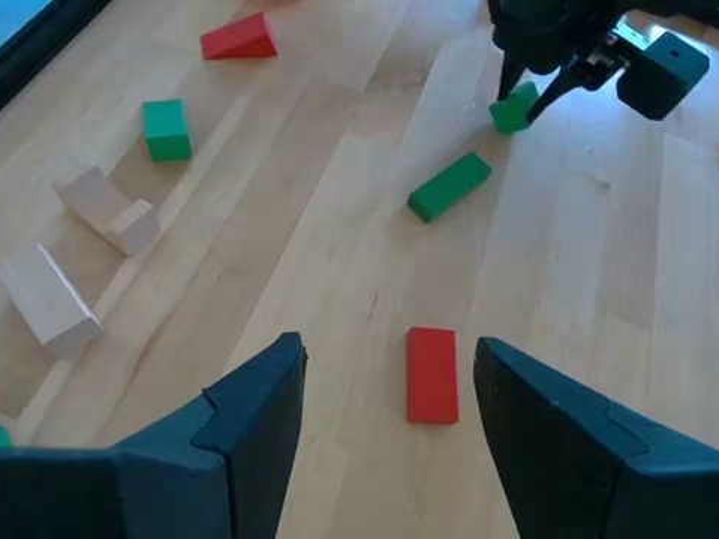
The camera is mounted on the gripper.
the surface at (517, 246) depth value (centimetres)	39.4
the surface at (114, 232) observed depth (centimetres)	31.1
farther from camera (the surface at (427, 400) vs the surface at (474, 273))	surface at (474, 273)
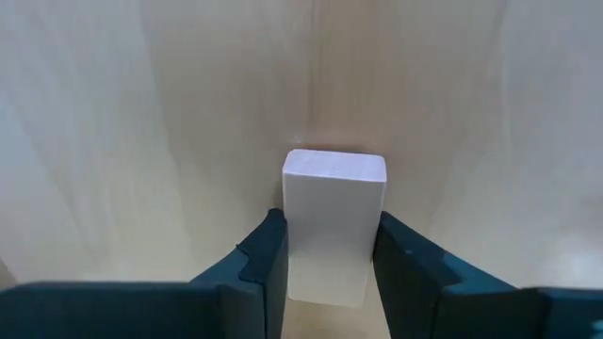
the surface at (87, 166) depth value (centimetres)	11.1
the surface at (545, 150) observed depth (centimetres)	9.9
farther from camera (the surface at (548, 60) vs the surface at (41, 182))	surface at (41, 182)
